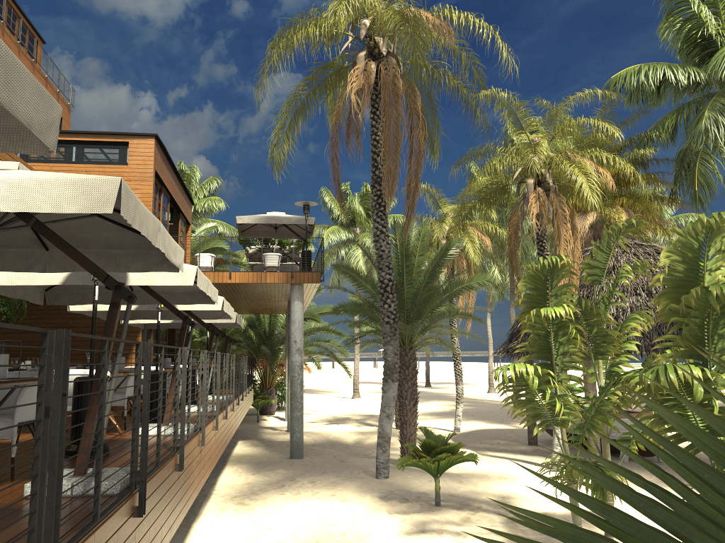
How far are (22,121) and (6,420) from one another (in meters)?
3.38

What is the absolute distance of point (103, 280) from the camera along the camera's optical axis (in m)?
4.53

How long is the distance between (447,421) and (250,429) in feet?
30.0

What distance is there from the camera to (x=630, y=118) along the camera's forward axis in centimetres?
2382

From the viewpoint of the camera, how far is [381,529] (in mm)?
9609

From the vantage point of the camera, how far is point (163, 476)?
17.0 feet

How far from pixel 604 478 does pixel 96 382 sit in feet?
13.7

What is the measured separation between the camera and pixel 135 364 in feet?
14.0

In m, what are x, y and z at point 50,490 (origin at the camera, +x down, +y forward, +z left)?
(0.92, 2.50, 1.24)

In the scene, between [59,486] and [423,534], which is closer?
[59,486]

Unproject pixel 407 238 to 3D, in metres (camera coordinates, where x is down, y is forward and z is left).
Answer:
(-0.52, 15.60, -1.12)

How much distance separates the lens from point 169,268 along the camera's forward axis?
5.79 m

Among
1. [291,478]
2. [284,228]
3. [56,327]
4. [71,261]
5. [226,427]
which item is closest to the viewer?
[71,261]

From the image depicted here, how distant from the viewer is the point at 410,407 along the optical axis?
1574cm

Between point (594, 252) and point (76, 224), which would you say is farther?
point (594, 252)

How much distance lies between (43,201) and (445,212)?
22.5 metres

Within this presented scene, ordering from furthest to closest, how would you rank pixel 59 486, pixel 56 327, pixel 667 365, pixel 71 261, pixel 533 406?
1. pixel 56 327
2. pixel 533 406
3. pixel 71 261
4. pixel 667 365
5. pixel 59 486

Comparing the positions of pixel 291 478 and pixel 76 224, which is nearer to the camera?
pixel 76 224

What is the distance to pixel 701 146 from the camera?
1945cm

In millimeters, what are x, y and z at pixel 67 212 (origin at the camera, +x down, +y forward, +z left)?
(-258, 3432, 1612)

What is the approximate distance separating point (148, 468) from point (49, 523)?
2.28 meters

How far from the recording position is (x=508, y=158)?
53.1ft

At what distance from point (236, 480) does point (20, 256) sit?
9644 millimetres
